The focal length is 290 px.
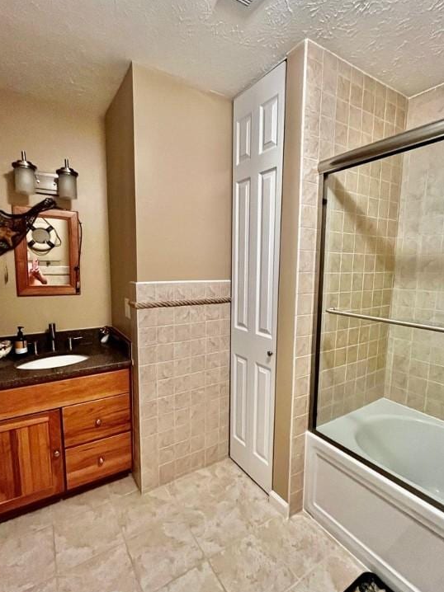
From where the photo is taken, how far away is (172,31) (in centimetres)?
138

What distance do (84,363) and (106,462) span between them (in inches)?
26.0

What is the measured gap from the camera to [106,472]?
73.8 inches

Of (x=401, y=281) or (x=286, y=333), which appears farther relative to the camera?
(x=401, y=281)

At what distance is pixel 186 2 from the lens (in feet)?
4.00

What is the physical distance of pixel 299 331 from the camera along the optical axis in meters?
1.59

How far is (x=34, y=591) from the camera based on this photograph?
1.27 metres

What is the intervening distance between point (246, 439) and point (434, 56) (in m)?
2.48

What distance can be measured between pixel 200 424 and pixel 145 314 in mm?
880

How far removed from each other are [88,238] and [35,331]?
30.4 inches

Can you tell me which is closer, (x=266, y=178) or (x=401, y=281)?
(x=266, y=178)

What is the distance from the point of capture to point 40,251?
206cm

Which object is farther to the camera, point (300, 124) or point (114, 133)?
point (114, 133)

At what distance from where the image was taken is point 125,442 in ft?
6.29

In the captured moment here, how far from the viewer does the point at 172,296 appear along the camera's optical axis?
71.7 inches

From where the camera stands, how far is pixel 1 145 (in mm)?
1898

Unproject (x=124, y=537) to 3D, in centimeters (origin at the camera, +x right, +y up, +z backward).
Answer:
(-52, -129, -154)

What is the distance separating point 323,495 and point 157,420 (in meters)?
1.05

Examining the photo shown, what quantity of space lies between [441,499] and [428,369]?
0.97 m

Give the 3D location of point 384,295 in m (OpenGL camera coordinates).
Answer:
(1.16, 0.00, -2.08)

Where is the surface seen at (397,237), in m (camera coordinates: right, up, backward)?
(1.26, 0.42, -2.10)
